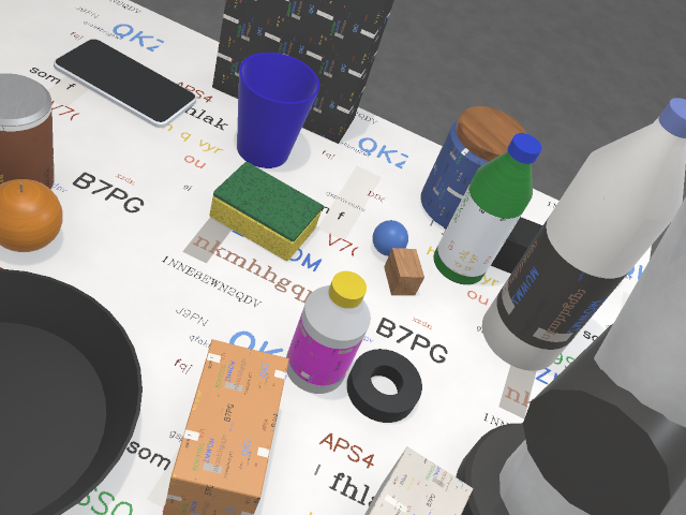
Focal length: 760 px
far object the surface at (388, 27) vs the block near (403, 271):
The surface at (388, 27).
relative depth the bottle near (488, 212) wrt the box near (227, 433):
19.3 centimetres.
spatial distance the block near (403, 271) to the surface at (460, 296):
8.3 centimetres.
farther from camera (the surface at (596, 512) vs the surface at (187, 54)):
The surface at (187, 54).
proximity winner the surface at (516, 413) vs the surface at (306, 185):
The surface at (516, 413).
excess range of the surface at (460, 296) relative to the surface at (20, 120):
14.8 centimetres.
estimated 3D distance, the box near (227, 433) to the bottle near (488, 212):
35.2 centimetres.
